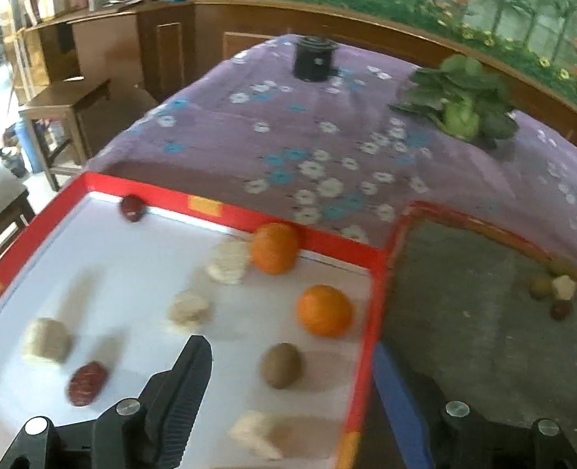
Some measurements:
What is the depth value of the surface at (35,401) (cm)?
13.9 centimetres

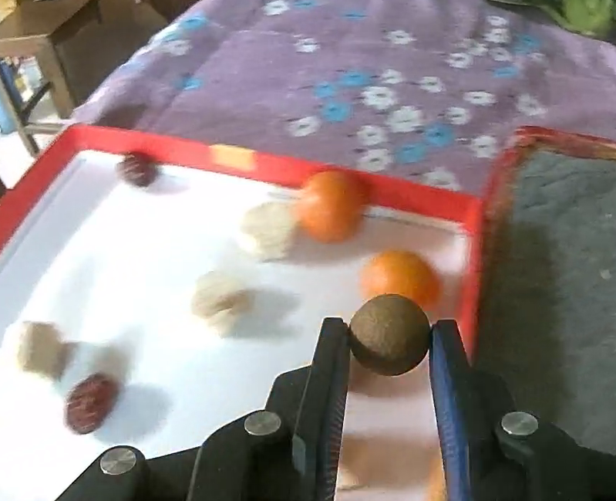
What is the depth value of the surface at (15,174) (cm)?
139.4 centimetres

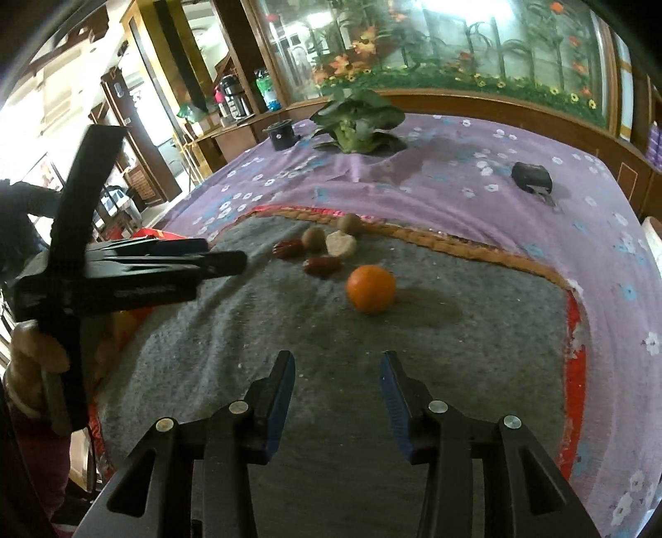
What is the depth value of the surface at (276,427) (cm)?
7.6 centimetres

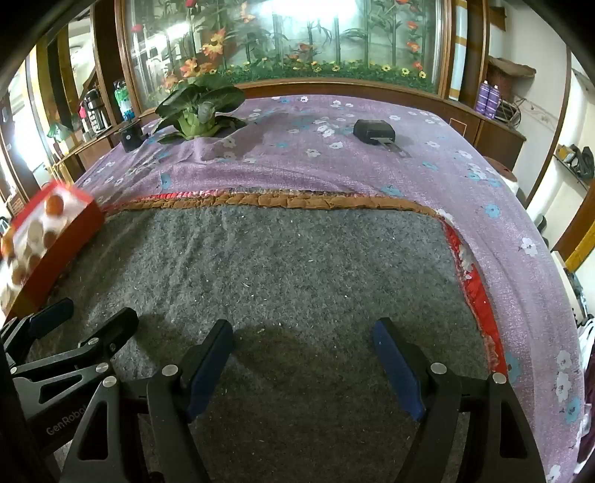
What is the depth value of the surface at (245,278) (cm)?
14.1 centimetres

